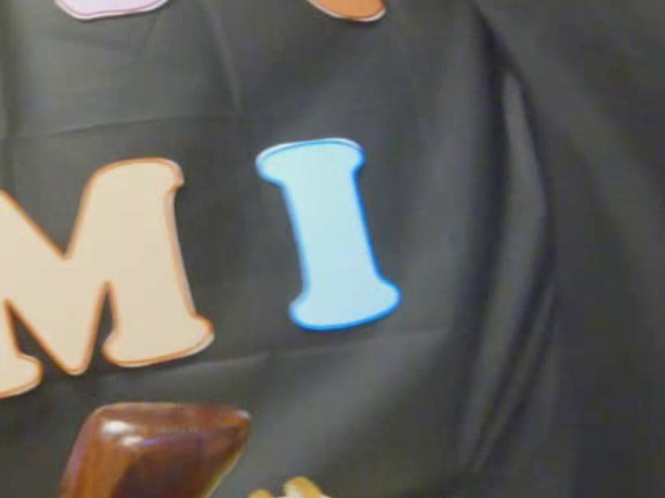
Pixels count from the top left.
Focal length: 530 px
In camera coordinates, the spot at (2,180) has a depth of 22.8 inches.
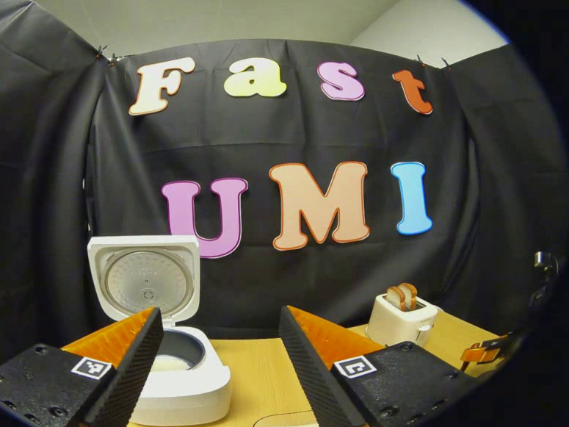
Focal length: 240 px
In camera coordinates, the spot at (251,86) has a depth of 30.0 inches.
